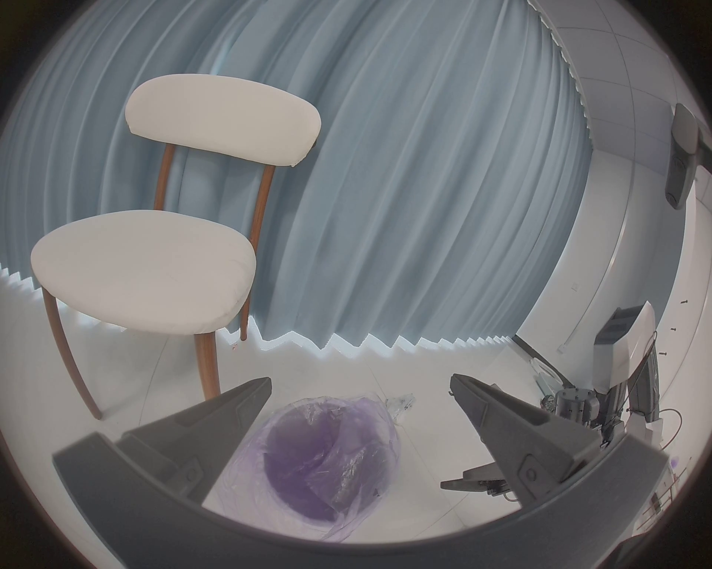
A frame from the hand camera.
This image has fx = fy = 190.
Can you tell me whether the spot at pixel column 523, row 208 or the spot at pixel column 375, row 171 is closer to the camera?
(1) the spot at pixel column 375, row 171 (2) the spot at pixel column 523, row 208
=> 1
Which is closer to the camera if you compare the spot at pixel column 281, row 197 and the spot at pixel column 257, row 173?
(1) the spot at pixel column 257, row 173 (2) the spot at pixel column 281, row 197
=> 1
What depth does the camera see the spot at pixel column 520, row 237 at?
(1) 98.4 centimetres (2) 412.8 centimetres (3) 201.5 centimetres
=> 1
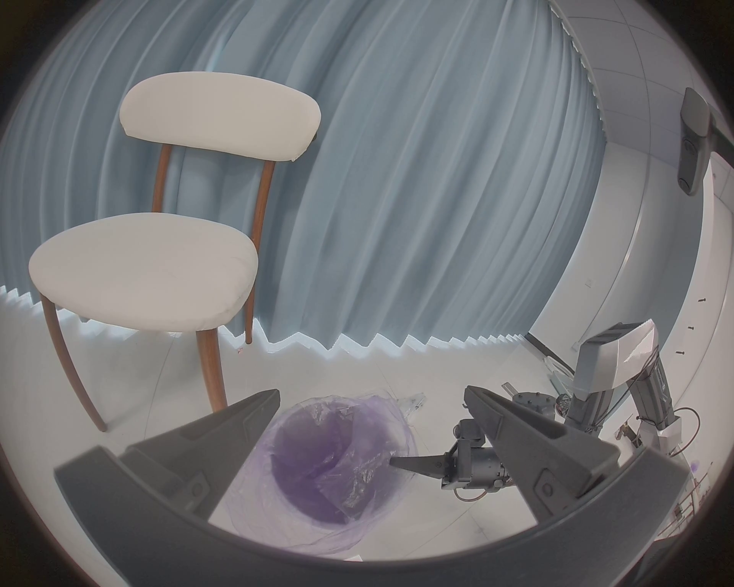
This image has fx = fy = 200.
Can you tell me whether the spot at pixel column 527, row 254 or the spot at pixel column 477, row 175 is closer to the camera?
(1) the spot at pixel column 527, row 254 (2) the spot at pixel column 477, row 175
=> 2
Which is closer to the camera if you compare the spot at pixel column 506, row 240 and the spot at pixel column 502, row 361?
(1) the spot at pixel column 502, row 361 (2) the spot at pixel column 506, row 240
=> 2
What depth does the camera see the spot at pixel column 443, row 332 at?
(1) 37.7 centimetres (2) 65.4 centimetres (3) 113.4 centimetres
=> 3
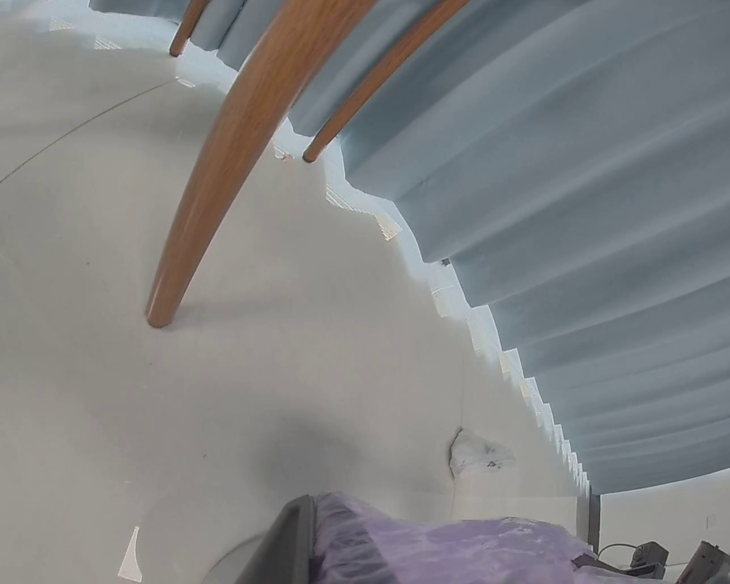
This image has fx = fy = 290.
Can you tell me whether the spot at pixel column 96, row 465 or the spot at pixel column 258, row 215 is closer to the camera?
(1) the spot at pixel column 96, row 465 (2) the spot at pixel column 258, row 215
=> 1
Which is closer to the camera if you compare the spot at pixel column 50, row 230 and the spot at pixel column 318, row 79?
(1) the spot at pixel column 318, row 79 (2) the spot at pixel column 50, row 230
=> 2
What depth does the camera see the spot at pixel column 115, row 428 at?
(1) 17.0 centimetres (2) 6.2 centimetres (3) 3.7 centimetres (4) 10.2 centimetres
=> 1
